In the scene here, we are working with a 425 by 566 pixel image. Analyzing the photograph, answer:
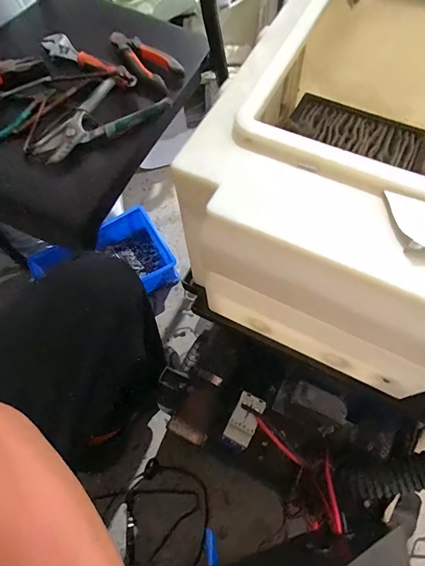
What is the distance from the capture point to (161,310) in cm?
92.0

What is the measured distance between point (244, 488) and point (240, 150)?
0.643 meters

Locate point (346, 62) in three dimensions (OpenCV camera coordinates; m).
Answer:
(0.175, -0.287, 0.477)

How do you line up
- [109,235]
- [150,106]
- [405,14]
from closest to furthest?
1. [405,14]
2. [150,106]
3. [109,235]

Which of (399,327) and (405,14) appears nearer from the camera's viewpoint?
(399,327)

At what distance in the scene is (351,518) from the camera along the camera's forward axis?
17.92 inches

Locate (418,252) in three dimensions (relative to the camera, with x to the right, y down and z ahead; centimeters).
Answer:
(13.6, -2.0, 24.2)

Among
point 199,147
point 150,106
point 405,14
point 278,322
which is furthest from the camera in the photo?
point 150,106

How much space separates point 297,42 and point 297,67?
18.8 centimetres

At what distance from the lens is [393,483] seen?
461 millimetres

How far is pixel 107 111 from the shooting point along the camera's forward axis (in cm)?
51.6

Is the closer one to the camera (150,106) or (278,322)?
(278,322)

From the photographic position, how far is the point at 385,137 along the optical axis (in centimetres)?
50.6

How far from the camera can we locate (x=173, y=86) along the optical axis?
1.761ft

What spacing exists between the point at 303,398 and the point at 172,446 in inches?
13.20

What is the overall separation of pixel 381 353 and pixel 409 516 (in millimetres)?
402

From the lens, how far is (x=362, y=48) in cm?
45.8

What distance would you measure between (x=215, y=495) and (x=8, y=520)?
1.917ft

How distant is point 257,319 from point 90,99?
1.273ft

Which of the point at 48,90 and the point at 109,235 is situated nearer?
the point at 48,90

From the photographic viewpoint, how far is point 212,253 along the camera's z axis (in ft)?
0.937

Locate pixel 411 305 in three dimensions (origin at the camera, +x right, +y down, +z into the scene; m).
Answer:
(0.129, 0.015, 0.237)

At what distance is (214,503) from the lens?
0.695 m
